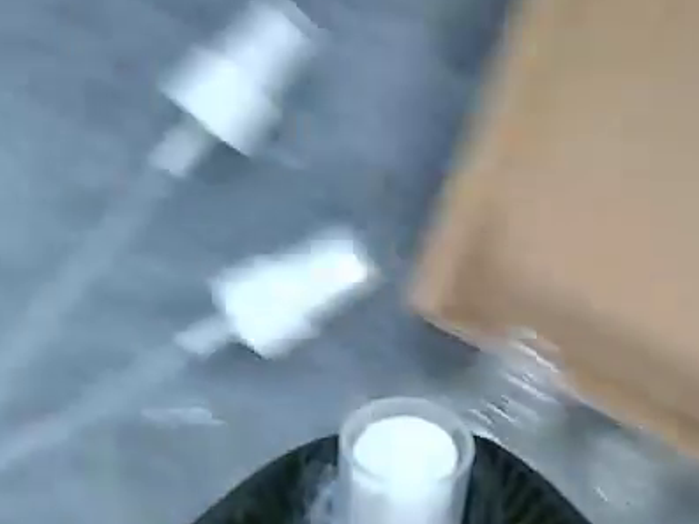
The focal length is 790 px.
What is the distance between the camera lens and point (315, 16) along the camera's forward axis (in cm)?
22.9

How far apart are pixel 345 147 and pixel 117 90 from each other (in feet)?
0.217

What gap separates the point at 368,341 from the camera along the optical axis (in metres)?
0.230

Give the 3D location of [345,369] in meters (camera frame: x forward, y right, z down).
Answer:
(0.231, -0.001, 0.031)

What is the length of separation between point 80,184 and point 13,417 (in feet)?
0.235

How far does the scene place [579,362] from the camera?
21.8cm

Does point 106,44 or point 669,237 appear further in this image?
point 106,44

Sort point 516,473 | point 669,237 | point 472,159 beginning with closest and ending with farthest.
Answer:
point 516,473 < point 472,159 < point 669,237

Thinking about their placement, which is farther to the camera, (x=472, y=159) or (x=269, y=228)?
(x=269, y=228)

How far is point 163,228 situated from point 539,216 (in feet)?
0.352

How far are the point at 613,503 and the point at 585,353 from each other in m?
0.045

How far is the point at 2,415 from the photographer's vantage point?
0.809 feet

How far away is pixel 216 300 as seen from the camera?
0.236m

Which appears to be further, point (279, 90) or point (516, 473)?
point (279, 90)

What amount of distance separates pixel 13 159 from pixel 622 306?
17.8 centimetres

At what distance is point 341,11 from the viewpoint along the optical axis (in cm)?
22.8

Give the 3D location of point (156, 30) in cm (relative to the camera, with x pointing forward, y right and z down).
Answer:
(23.5, -5.3, -6.4)

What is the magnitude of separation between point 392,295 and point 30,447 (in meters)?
0.116

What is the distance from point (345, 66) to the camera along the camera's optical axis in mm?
228

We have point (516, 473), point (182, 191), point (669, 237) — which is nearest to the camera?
point (516, 473)

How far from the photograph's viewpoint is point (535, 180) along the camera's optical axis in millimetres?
219

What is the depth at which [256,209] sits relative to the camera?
0.766 feet

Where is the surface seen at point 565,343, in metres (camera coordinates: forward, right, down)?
(0.219, 0.061, 0.023)
